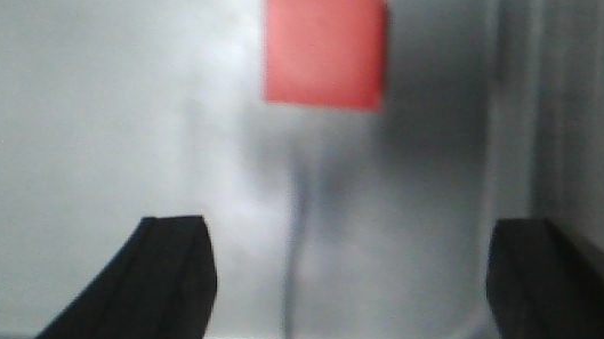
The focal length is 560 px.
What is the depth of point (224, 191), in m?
0.21
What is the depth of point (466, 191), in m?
0.20
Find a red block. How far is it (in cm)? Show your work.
Position in the image: (324, 30)
Edge pixels: (265, 42), (382, 49)
Apparent size = √((382 − 265)² + (49 − 42)²) = 117 px
Actual size ≈ 3.5 cm
Distance from the camera = focal length × actual size / apparent size = 560 × 3.5 / 117 = 16.8 cm
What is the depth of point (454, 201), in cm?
20.6
